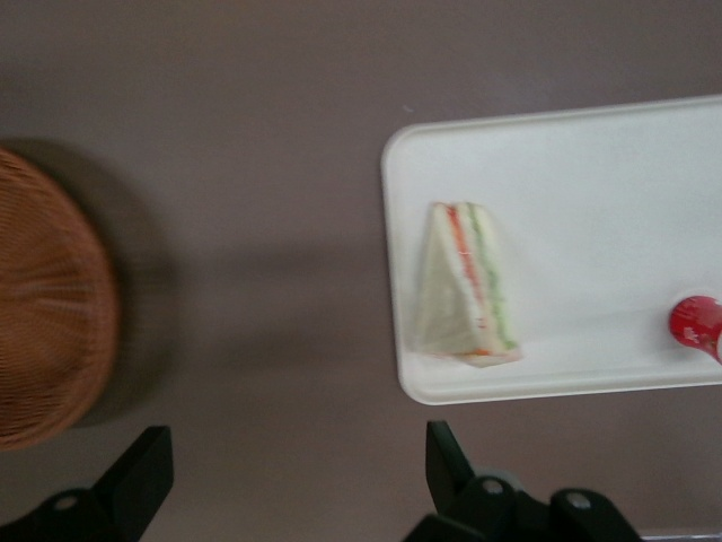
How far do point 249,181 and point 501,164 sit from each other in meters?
0.232

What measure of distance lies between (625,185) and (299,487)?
1.453 feet

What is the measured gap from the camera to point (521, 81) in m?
0.383

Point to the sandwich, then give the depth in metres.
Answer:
(465,283), 0.418 metres

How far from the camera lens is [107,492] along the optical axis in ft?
0.356

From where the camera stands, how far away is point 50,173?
0.413 metres

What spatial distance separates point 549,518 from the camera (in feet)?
0.326

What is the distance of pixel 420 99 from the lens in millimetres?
390

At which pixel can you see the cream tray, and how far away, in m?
(587, 169), 0.393 m

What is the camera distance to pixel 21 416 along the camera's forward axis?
0.427 metres

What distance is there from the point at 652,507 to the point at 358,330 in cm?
36.3

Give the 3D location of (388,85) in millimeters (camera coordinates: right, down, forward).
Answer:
(22, -170, 388)

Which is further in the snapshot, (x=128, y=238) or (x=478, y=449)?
(x=478, y=449)

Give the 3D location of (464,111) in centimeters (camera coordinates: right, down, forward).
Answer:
(8.9, -14.8, 39.0)

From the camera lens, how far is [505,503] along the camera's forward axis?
99 mm

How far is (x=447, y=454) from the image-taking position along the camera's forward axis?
12.2 centimetres

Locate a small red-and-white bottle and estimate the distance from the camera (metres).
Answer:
(696, 322), 0.382 metres

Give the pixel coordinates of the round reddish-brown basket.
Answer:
(45, 306)

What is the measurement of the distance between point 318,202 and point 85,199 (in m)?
0.225

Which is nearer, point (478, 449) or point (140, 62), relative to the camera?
point (140, 62)

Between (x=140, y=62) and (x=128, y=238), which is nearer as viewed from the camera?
(x=140, y=62)
